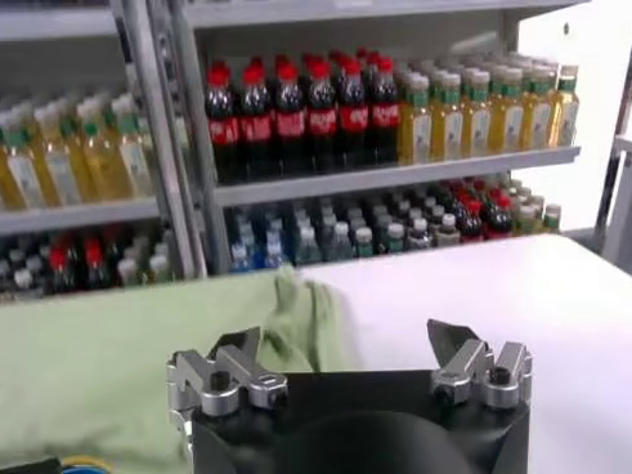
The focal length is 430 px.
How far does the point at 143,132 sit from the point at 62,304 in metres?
0.449

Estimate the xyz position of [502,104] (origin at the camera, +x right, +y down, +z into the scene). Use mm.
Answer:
(427, -301, 956)

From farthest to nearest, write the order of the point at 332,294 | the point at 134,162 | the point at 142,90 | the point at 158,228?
the point at 158,228
the point at 134,162
the point at 142,90
the point at 332,294

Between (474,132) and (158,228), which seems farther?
(158,228)

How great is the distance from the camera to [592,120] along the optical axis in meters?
1.586

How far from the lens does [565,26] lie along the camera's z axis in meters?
1.031

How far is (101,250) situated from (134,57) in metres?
0.462

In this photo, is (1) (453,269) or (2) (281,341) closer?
(2) (281,341)

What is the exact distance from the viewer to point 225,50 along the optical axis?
1121 millimetres

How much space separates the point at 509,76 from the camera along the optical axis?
3.088 ft

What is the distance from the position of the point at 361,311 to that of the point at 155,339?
0.173 m

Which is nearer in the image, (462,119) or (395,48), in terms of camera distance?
(462,119)

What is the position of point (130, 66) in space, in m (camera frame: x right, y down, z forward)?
(-0.314, -0.289, 0.740)

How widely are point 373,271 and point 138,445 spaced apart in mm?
252

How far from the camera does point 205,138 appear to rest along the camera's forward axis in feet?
2.929

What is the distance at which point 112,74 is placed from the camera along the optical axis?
1137mm

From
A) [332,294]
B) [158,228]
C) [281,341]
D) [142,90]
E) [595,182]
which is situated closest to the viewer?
[281,341]

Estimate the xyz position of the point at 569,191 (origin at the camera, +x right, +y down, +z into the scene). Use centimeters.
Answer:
(103.2, -18.5, 168.2)

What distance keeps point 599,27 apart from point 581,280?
1.525 meters

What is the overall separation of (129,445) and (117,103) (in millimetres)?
784

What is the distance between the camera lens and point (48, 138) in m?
0.873

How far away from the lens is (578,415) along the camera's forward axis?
25.2 cm

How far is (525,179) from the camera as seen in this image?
64.01 inches
